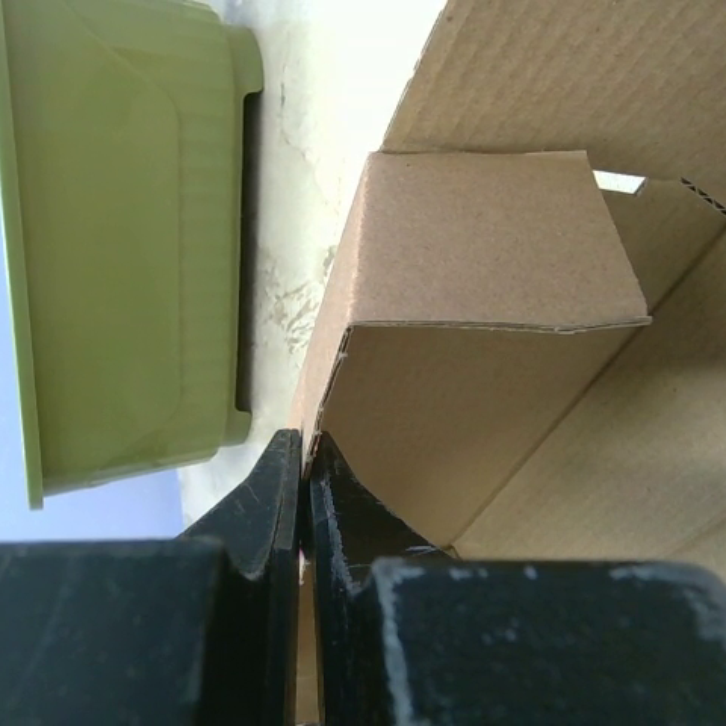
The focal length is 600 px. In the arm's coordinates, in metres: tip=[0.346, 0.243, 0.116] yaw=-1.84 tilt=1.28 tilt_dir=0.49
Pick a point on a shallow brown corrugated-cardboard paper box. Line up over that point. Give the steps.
Shallow brown corrugated-cardboard paper box: at (489, 378)
Going straight down, the gripper lands at: (573, 417)
Error right in the picture ~ 0.001 m
Error up in the picture ~ 0.014 m
Picture right, in the arm's axes = (cos(yaw), sin(yaw)) = (cos(-1.84), sin(-1.84)) = (-0.266, -0.964)
Picture up, in the arm's axes = (-sin(yaw), cos(yaw)) = (0.964, -0.266)
Move = error right * picture right + error up * picture up = 0.001 * (-0.266, -0.964) + 0.014 * (0.964, -0.266) = (0.013, -0.005) m
Target = tip + move = (0.346, 0.243) + (0.013, -0.005) = (0.359, 0.238) m
Length of the move = sqrt(0.013**2 + (-0.005)**2) = 0.014 m
Already lined up (within 0.02 m)? 0.014 < 0.02, so yes
